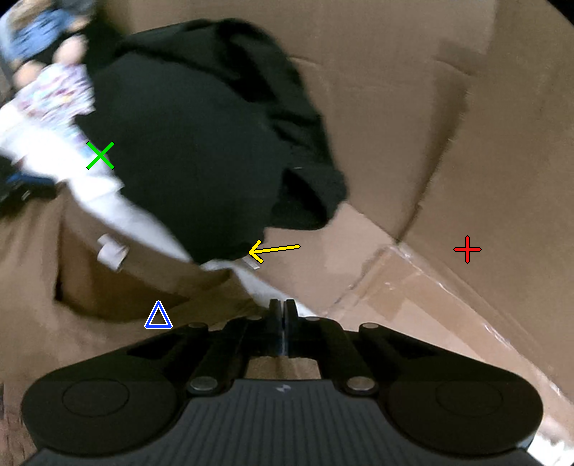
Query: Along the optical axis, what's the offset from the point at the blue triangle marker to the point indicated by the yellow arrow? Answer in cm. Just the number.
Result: 5.9
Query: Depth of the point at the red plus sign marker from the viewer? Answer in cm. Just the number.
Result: 16.7
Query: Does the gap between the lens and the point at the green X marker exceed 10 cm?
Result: Yes.
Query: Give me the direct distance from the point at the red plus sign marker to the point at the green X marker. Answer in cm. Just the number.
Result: 35.3
